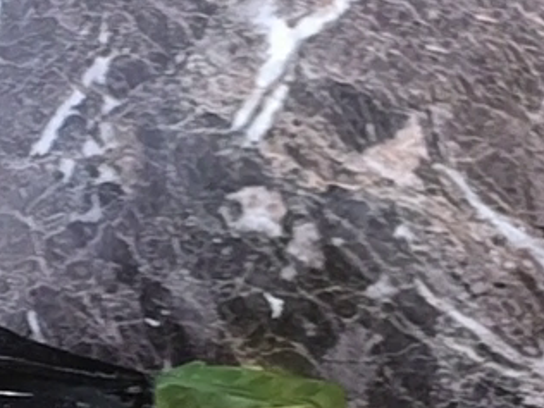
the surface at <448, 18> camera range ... 124 millimeters
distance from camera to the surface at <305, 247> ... 134 millimeters
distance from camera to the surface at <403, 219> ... 125 millimeters
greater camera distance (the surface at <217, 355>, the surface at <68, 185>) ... The surface at <68, 185>
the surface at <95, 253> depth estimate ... 160 millimeters
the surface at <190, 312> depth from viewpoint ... 146 millimeters
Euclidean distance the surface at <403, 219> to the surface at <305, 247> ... 23 millimeters
